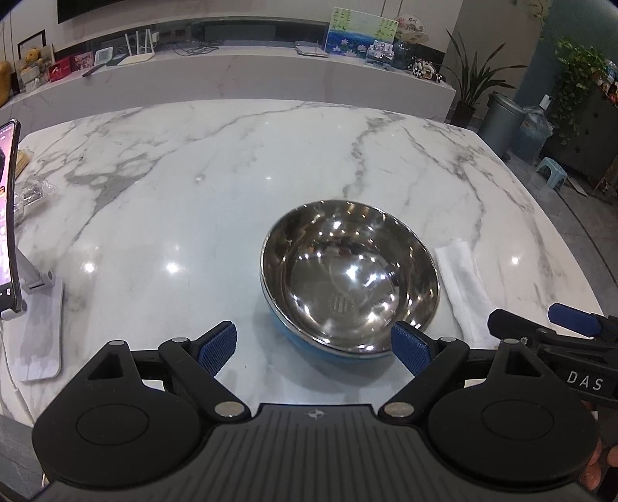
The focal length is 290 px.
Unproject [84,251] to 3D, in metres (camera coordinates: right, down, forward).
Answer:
(-0.240, -0.007, 0.231)

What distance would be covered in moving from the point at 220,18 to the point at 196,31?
0.15 m

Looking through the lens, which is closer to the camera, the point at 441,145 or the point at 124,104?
the point at 441,145

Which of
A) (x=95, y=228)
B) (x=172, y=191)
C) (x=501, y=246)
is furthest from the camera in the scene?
(x=501, y=246)

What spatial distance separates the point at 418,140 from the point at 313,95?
3.318ft

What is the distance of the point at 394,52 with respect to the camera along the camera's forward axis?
1240 millimetres

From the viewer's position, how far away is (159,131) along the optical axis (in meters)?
0.38

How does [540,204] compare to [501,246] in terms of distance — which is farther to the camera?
[540,204]

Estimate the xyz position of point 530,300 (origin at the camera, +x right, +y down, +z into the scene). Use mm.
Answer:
(272, 53, 287)

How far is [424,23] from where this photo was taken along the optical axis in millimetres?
1150

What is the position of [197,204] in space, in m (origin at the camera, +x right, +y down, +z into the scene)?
(-0.128, -0.059, 0.294)

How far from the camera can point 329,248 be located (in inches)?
8.75

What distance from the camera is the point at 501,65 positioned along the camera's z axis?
1.28 meters

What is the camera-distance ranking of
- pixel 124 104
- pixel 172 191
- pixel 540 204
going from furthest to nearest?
pixel 540 204
pixel 124 104
pixel 172 191

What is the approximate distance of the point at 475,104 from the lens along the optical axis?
1.46 meters

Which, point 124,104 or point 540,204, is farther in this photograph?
point 540,204

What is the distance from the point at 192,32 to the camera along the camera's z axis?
108.6cm

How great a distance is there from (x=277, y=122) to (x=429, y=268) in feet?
1.18

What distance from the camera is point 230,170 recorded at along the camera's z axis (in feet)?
1.11

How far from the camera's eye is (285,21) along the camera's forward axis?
3.863ft

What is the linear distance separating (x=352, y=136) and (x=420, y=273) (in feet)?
1.04

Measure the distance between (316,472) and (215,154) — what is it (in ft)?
1.27

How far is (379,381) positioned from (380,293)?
0.07 m
